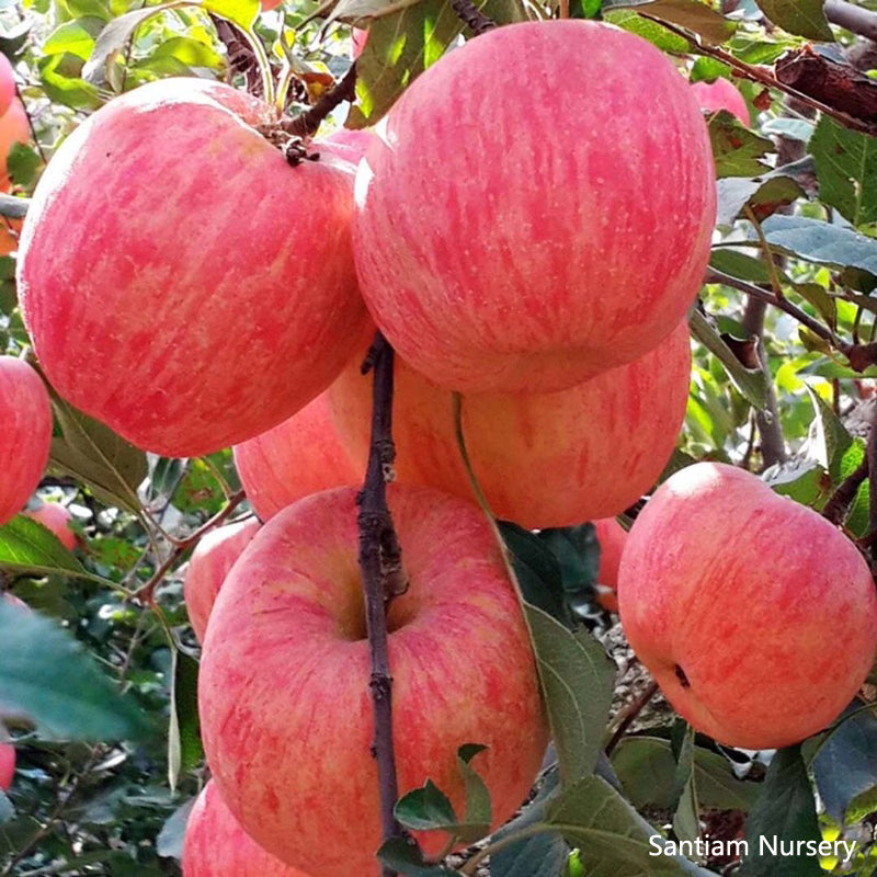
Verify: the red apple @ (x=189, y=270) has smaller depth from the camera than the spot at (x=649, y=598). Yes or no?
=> Yes
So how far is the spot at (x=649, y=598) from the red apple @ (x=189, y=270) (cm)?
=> Roughly 16 cm.
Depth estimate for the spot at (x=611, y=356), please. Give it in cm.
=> 41 cm.
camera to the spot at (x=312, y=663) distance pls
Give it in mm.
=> Maybe 420 mm.
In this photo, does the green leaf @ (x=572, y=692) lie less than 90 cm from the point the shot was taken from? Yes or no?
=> Yes
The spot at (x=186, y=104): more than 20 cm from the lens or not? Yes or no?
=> Yes
